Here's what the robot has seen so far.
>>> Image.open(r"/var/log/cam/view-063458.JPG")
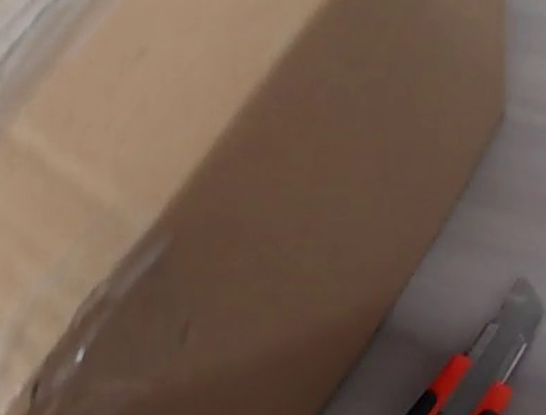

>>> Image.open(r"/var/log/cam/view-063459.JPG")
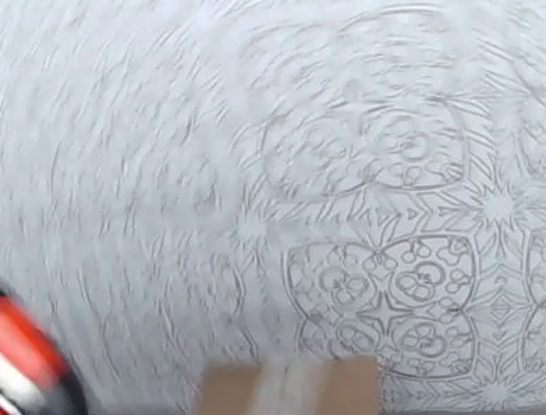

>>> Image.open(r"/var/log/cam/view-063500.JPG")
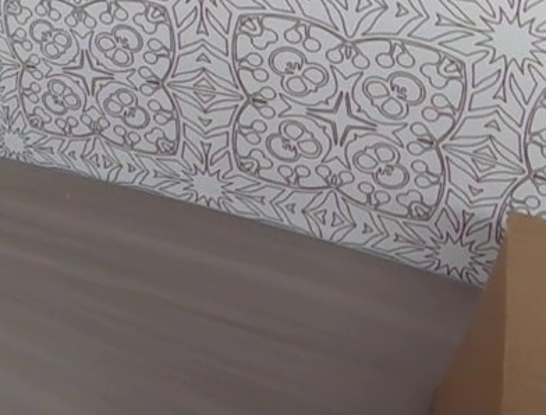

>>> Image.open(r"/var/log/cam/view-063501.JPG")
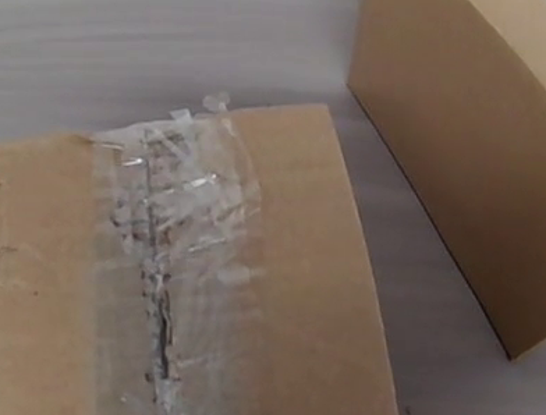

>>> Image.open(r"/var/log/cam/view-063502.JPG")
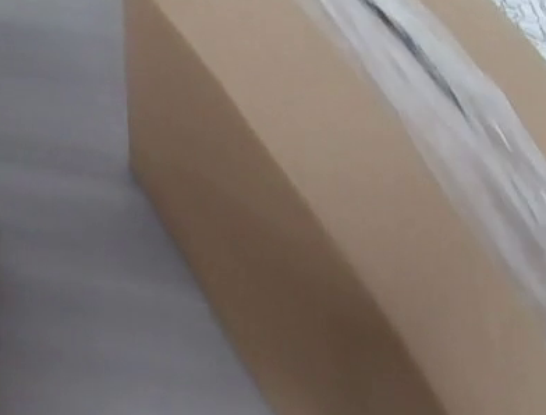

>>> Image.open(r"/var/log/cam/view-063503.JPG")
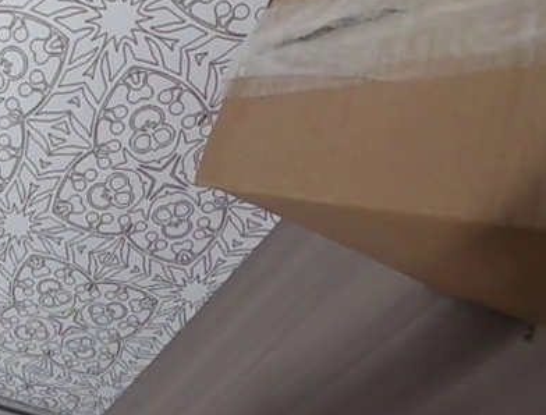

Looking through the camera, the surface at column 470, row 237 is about 0.149 m away.
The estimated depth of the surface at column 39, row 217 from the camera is 0.544 m.
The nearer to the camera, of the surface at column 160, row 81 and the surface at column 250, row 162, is the surface at column 250, row 162.
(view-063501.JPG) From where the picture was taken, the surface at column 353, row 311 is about 0.172 m away.
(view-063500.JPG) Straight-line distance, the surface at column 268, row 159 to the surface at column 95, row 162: 0.196 m.
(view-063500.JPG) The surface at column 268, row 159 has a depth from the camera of 0.526 m.
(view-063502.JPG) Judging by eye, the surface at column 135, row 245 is 0.315 m from the camera.
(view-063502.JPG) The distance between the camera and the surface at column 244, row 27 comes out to 0.185 m.
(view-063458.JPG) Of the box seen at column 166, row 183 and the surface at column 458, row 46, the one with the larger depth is the surface at column 458, row 46.
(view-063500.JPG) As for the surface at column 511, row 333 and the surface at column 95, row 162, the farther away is the surface at column 95, row 162.
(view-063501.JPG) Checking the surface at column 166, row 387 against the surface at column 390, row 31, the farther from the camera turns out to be the surface at column 390, row 31.
